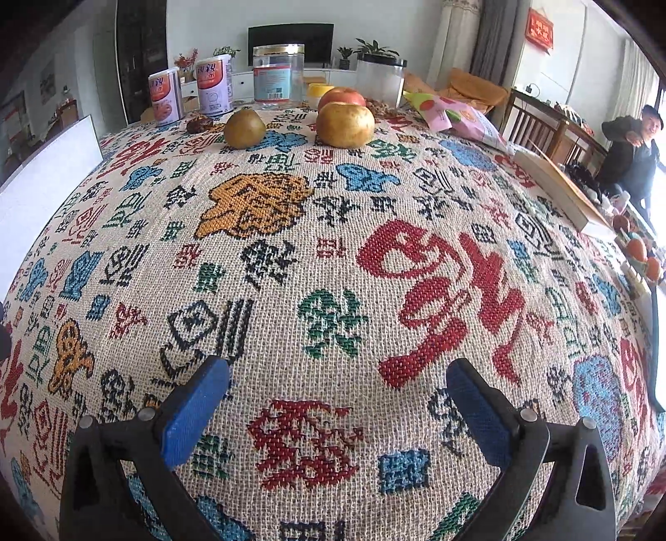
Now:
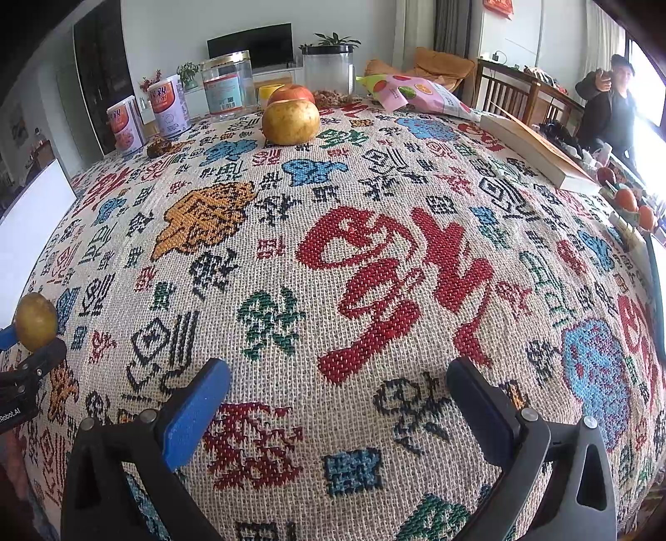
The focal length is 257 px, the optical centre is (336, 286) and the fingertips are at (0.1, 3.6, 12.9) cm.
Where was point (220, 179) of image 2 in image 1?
[271, 168]
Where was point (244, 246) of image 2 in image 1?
[303, 241]
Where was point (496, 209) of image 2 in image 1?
[528, 245]
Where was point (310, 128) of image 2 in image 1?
[365, 135]
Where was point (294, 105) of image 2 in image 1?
[355, 110]
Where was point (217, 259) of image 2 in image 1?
[272, 249]
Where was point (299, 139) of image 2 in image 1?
[352, 144]
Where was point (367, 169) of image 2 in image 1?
[418, 186]
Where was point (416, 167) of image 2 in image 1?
[461, 192]
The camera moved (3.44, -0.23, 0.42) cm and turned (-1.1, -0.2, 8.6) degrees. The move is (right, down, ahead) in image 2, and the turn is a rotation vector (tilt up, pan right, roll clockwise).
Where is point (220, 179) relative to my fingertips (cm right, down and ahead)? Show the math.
Match in image 1: (271, 168)
Lens distortion: too large to triangulate
Depth by eye: about 21.3 cm
Right of the camera: about -11.2 cm
Down from the camera: about -10.3 cm
Offset = (right, down, depth) - fingertips = (-11.2, -10.3, 21.3) - (0.1, 3.6, 12.9) = (-11.3, -13.9, 8.4) cm
Between the fingers? no
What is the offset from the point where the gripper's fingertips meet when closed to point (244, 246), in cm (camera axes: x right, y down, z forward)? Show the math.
Match in image 1: (303, 241)
Lens distortion: too large to triangulate
Depth by eye: about 15.7 cm
Right of the camera: about -5.9 cm
Down from the camera: about -2.6 cm
Offset = (right, down, depth) - fingertips = (-5.9, -2.6, 15.7) - (0.1, 3.6, 12.9) = (-6.0, -6.2, 2.8) cm
Between the fingers? no
